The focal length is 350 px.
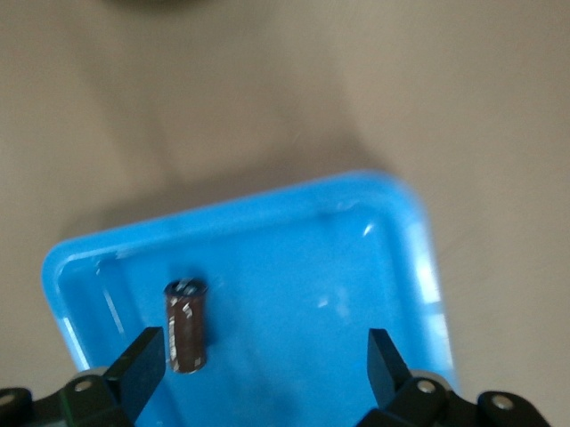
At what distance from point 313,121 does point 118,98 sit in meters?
0.131

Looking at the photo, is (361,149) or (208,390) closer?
(361,149)

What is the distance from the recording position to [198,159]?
0.759 ft

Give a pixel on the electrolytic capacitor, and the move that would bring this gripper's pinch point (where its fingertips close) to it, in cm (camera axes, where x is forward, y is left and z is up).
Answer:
(185,326), offset (7.6, 6.1, -1.4)

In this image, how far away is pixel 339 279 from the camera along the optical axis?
23.5 cm

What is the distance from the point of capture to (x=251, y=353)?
264 mm

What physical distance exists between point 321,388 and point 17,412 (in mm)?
209

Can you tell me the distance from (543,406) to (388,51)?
10.19 inches

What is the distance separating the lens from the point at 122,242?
22.0 centimetres

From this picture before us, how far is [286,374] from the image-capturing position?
26.3cm

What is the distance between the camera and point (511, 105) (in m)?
0.192

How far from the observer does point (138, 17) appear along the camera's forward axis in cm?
21.3

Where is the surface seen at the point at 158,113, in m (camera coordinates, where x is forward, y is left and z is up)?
(0.228, 0.086, 0.069)

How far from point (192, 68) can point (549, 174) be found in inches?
8.79

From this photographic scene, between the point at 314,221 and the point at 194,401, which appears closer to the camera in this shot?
the point at 314,221

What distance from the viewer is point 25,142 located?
0.820 feet

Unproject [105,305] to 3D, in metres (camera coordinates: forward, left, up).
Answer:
(0.270, 0.144, -0.070)

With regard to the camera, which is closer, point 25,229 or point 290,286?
point 290,286
